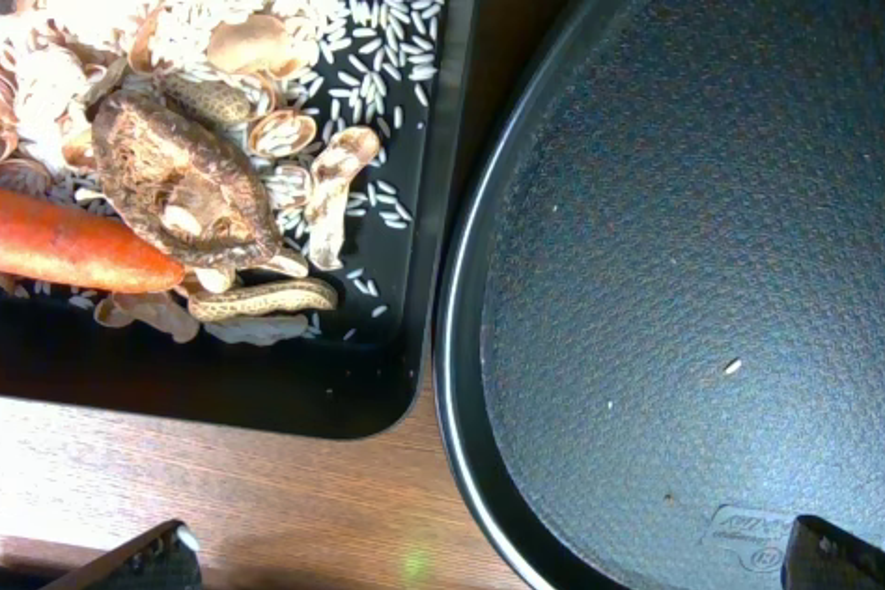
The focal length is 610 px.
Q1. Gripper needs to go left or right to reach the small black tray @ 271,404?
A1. Left.

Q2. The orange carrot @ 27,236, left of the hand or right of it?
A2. Left.

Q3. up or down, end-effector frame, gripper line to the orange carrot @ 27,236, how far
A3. 0.8 inches up.

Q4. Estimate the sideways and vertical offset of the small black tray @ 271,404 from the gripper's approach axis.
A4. 2.9 inches left and 1.4 inches down.

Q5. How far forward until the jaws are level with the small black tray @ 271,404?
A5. ~3.8 inches.

